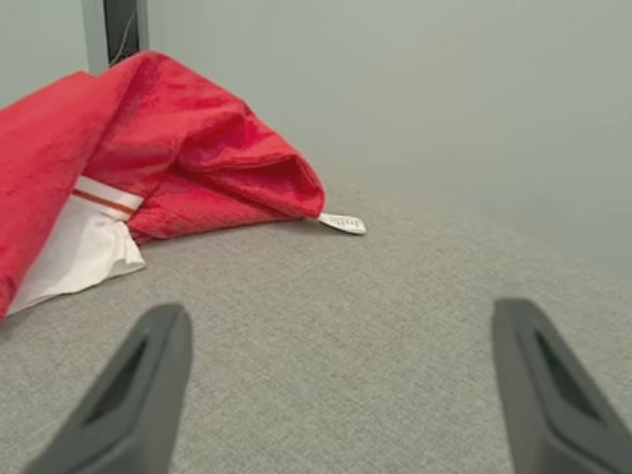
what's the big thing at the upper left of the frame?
It's a crumpled piece of red fabric, possibly a garment.
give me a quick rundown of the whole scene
A crumpled red cloth item with some white fabric lies on a speckled grey surface at the left, with a small white tag sticking out of it. A plain pale grey wall or panel is behind it. Two blurry grey gripper fingers show at the bottom, with nothing between them.
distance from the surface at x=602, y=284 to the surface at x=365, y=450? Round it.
Approx. 22 centimeters
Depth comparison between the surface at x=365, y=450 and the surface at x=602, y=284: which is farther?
The surface at x=602, y=284
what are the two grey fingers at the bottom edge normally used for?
They are normally used for grasping and holding objects.
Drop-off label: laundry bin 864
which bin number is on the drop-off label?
Bin 864
